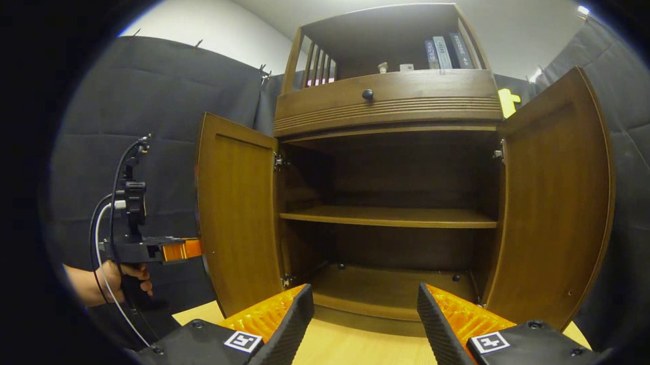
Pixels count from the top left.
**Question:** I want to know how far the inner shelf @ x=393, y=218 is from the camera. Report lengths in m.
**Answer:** 0.462 meters.

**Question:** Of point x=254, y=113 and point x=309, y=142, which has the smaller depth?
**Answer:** Point x=309, y=142.

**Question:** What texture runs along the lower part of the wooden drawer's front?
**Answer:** Horizontal grooves

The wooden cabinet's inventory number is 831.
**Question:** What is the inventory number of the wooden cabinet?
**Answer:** The wooden cabinet's inventory number is 831.

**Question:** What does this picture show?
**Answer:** It shows a wide-angle view from a gripper facing a brown wooden cabinet with its two doors wide open.

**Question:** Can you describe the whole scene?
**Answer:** A brown wooden cabinet stands with both of its doors open, showing an empty interior divided by a shelf, with a few books and small items in the open section at the top. Two orange-tipped gripper jaws reach in from the bottom of the view, and on the left a hand holds another device with an orange tip. Dark fabric hangs around the area.

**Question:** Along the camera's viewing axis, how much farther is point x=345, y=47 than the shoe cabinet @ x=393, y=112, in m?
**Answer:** 0.356 meters.

